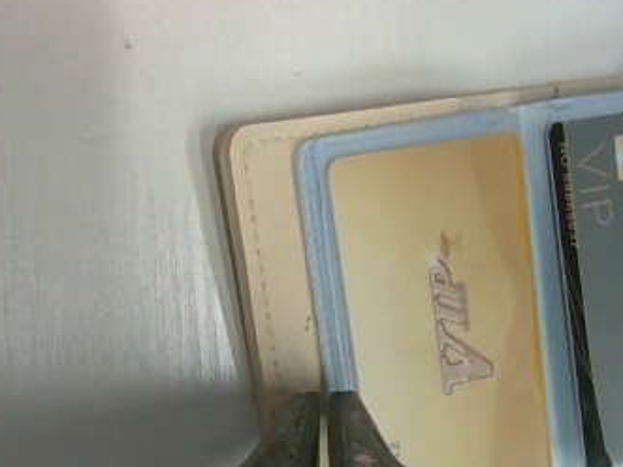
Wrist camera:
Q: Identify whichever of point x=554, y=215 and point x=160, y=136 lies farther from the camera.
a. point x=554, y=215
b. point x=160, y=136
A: a. point x=554, y=215
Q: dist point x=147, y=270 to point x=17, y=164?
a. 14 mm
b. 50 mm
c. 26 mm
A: c. 26 mm
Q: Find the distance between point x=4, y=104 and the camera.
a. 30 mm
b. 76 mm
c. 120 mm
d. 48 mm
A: c. 120 mm
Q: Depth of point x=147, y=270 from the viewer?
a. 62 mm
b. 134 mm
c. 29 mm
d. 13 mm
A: b. 134 mm
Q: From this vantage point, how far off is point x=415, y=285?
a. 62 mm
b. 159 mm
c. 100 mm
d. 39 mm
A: b. 159 mm
